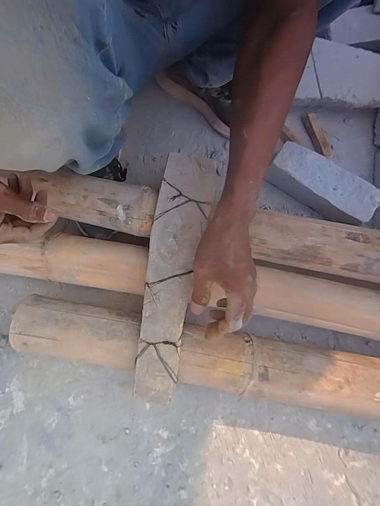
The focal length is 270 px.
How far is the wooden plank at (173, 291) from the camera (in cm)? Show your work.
Endpoints: (197, 156), (142, 399)
True span ≈ 37.8 cm
Apparent span = √((197 - 142)² + (399 - 156)²) = 249 px
Depth = focal length · true span / apparent span = 270 · 37.8 / 249 = 41.0 cm
